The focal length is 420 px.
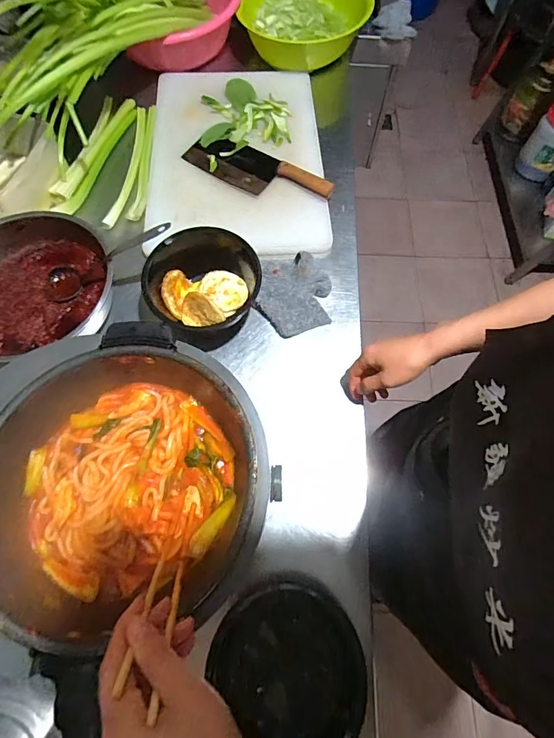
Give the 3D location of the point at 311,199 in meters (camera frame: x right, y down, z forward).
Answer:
(0.065, -0.322, 0.724)

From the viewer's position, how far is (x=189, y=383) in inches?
20.42

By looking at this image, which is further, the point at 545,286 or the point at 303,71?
the point at 303,71

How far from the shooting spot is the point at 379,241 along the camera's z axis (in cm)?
179.1

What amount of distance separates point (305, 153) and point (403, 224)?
120.1cm

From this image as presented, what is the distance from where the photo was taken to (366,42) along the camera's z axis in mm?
954

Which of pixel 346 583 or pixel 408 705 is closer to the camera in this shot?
pixel 346 583

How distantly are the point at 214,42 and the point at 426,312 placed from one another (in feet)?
4.00

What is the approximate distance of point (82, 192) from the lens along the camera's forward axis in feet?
2.40

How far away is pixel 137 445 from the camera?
0.51 metres

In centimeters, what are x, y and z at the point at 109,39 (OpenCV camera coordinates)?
(-28.2, -56.2, 63.4)

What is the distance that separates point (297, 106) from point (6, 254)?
621 millimetres

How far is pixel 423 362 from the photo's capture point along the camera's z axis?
50.8 cm

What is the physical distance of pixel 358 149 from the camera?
131.7cm

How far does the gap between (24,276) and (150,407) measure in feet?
1.10

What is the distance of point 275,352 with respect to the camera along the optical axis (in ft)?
2.27

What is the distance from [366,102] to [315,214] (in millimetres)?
727

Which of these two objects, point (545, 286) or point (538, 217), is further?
point (538, 217)

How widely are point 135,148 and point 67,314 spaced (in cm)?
39.2

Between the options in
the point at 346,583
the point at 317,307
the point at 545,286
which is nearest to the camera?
the point at 545,286

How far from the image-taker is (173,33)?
2.469 feet

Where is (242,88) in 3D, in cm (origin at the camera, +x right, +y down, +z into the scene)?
(-7.1, -59.5, 79.3)

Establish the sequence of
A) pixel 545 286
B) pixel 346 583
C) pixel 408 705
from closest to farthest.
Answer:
pixel 545 286
pixel 346 583
pixel 408 705
